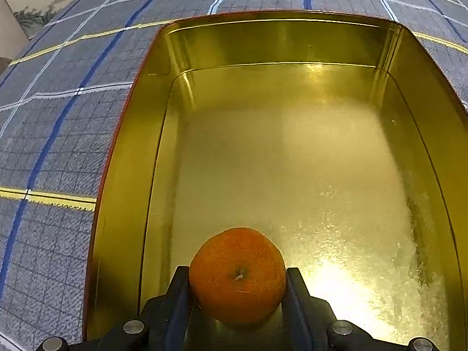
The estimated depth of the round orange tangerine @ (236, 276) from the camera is 3.8 inches.
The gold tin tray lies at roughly 6.4 inches from the camera.
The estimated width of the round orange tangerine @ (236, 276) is 1.5 inches.
